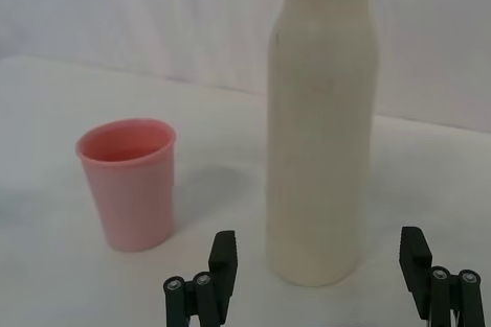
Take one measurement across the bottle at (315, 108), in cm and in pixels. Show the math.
Physical size ≈ 6.3 cm
Opposite edges: (269, 108), (372, 109)
Apparent size = √((372 - 269)² + (109 - 108)²) = 103 px
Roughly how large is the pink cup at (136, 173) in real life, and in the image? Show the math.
Physical size ≈ 9.9 cm
Opposite edges: (118, 121), (160, 242)
Apparent size = √((160 - 118)² + (242 - 121)²) = 128 px
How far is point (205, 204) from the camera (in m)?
0.36
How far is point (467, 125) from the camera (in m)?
0.51
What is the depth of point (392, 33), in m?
0.49
